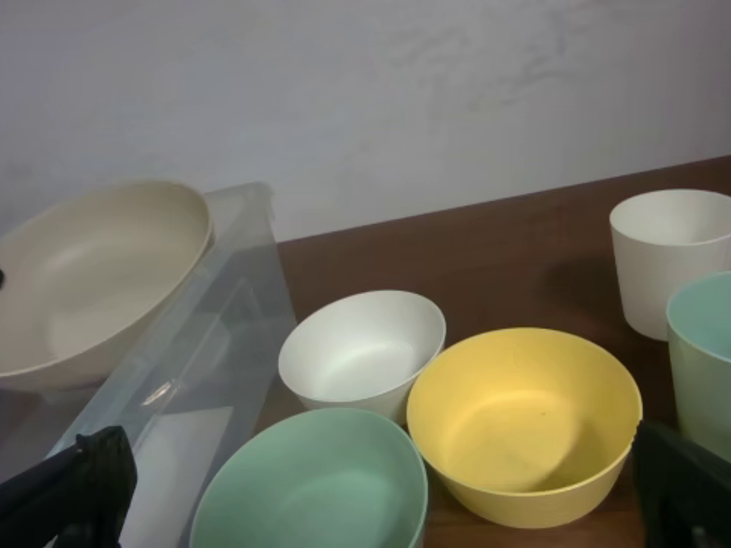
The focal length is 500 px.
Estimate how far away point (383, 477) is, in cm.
28.5
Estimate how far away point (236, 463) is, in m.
0.275
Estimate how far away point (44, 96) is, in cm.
59.1
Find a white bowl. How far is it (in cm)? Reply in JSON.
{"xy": [355, 352], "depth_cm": 40.1}
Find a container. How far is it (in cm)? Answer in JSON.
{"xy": [676, 227], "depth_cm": 34.4}
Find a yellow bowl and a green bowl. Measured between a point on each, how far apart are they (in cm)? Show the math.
Yellow bowl: pixel (524, 401), depth ≈ 31.7 cm
Green bowl: pixel (319, 487), depth ≈ 29.6 cm
Difference in the image plane ≈ 13.8 cm
Depth difference = 31.7 - 29.6 = 2.1 cm
Distance = sqrt(difference in the image plane^2 + depth difference^2) = sqrt(13.8^2 + 2.1^2) = 14.0 cm
